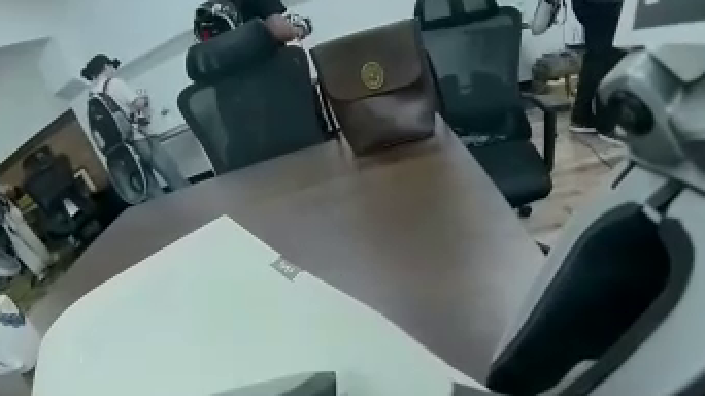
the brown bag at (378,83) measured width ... 16.9cm.
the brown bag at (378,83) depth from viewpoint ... 45.5cm.
